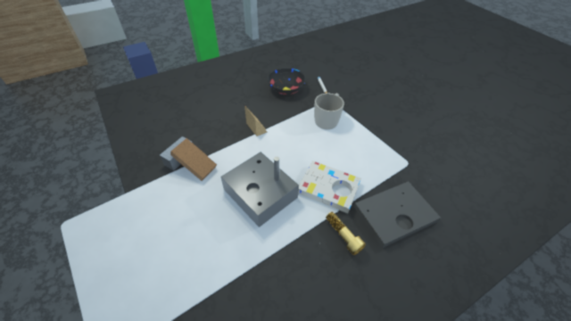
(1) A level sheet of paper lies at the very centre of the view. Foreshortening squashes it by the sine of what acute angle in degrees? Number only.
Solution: 49
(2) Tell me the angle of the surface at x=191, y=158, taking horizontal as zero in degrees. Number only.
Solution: 25
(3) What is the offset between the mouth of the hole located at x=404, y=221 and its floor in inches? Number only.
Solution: 0.4
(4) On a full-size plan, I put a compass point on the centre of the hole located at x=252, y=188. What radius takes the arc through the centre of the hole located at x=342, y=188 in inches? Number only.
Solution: 7.2
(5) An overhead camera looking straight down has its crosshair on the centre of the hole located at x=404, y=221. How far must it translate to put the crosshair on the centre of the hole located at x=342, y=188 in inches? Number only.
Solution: 5.3
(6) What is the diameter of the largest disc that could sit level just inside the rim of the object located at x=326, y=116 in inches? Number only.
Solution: 2.6
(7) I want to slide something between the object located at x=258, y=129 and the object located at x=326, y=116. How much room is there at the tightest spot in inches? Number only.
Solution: 4.9
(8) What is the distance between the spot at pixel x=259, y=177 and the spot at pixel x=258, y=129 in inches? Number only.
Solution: 6.6
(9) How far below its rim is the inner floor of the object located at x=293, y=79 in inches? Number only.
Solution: 1.4
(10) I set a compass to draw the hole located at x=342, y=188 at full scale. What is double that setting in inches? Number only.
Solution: 1.7
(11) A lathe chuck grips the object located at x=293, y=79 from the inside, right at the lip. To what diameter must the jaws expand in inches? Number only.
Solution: 4.1
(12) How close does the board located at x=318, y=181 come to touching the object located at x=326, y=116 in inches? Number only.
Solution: 4.8
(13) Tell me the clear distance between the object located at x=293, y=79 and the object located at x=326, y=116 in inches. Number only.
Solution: 3.3
